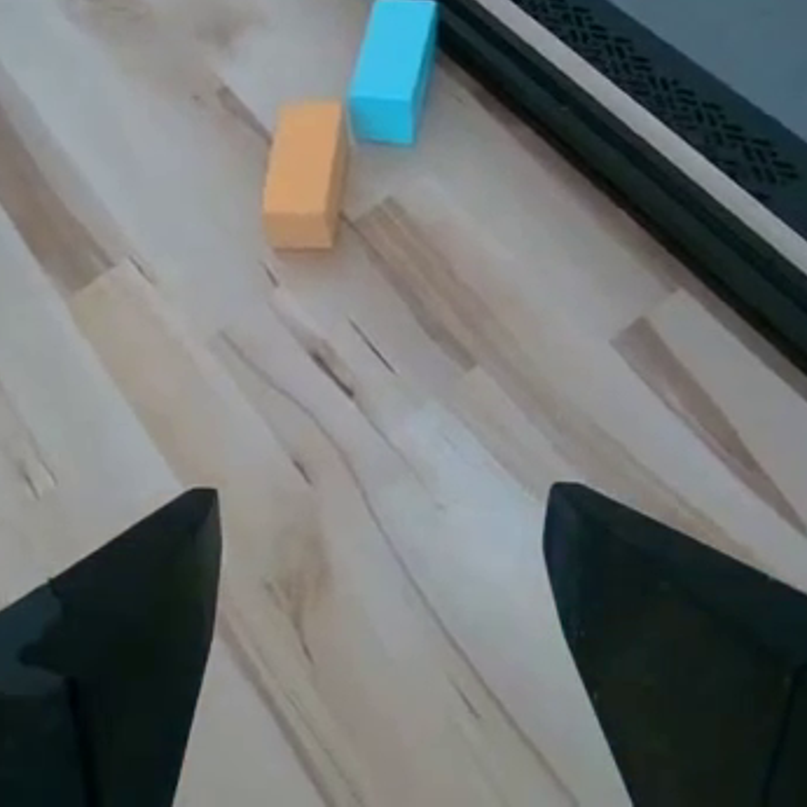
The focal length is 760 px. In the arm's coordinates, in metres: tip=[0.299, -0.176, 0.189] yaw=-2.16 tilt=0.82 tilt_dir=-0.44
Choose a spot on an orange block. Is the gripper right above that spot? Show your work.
Orange block: pixel (307, 160)
Where the gripper would land: (425, 663)
Offset right in the image ≈ -0.036 m
Offset up in the image ≈ 0.207 m
Image right, in the arm's axes = (cos(yaw), sin(yaw)) = (cos(-2.16), sin(-2.16)) = (-0.556, -0.831)
Image up, in the arm's axes = (-sin(yaw), cos(yaw)) = (0.831, -0.556)
Move = offset right × image right + offset up × image up = -0.036 × (-0.556, -0.831) + 0.207 × (0.831, -0.556) = (0.192, -0.085) m
Target = tip + move = (0.299, -0.176) + (0.192, -0.085) = (0.491, -0.261) m
Distance to move = √(0.192² + (-0.085)²) = 0.210 m
Lined up (within 0.02 m)? 0.210 ≥ 0.02, so no
